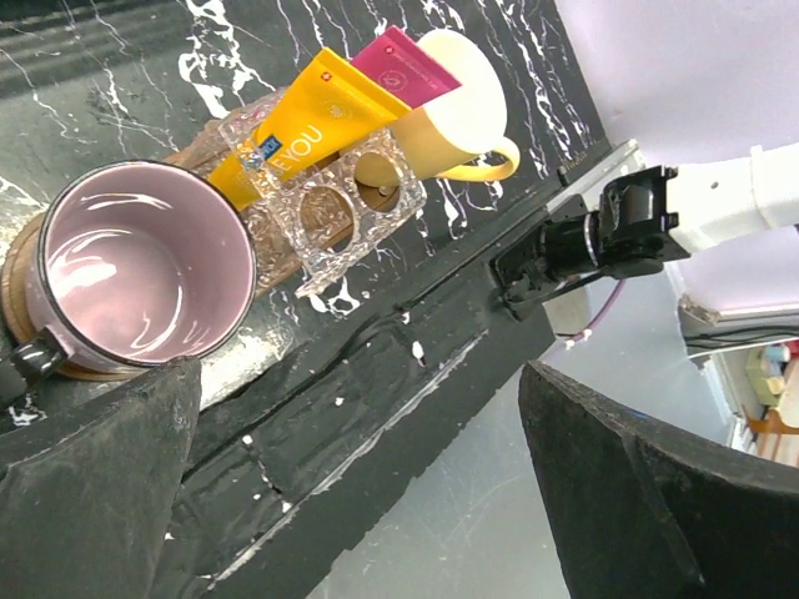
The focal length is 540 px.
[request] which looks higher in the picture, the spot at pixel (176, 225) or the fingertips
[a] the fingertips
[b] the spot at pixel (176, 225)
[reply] [b] the spot at pixel (176, 225)
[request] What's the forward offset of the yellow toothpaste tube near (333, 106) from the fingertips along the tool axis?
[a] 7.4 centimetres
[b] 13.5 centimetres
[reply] [b] 13.5 centimetres
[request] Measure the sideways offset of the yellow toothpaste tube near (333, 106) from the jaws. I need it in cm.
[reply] left by 1.2 centimetres
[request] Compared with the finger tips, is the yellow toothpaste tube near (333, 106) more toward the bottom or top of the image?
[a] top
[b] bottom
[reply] [a] top
